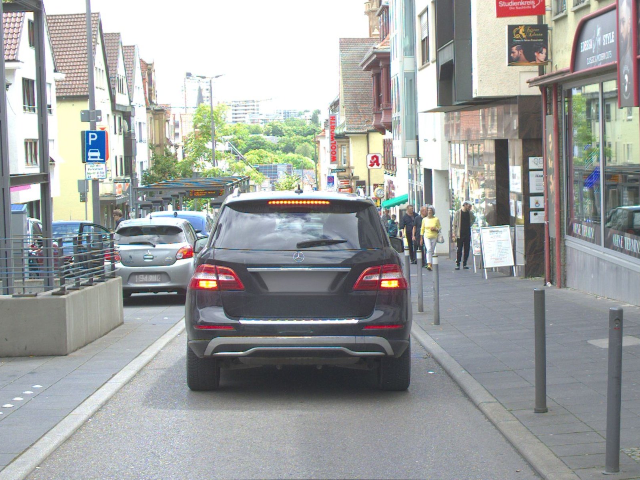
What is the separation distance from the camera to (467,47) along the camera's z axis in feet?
92.5

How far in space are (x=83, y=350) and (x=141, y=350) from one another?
76 centimetres

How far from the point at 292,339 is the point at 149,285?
12.4 metres

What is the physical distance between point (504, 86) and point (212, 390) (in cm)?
1708

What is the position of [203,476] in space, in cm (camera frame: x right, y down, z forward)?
(-69, 139, 811)

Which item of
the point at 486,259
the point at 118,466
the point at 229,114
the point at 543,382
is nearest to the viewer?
the point at 118,466

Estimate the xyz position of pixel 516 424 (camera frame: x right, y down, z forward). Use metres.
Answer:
(1.43, 1.34, 10.01)

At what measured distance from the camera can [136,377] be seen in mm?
12837

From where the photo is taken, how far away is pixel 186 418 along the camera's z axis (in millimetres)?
10334

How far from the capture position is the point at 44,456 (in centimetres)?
860

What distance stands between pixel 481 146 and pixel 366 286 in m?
25.9

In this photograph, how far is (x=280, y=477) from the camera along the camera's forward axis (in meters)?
8.13

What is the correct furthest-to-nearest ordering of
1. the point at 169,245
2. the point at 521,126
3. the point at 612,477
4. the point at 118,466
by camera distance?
the point at 521,126
the point at 169,245
the point at 118,466
the point at 612,477

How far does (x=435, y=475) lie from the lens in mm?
8198

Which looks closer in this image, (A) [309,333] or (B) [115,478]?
(B) [115,478]

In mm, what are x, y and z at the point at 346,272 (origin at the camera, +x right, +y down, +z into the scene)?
(209, 254, 10920)

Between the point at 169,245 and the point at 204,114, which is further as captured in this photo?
the point at 204,114

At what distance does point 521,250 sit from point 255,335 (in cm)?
1875

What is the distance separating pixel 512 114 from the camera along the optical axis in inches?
1177

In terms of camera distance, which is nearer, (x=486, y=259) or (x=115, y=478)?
(x=115, y=478)

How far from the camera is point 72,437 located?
929cm

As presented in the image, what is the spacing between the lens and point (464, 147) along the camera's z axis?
132ft

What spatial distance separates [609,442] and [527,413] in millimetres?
1495
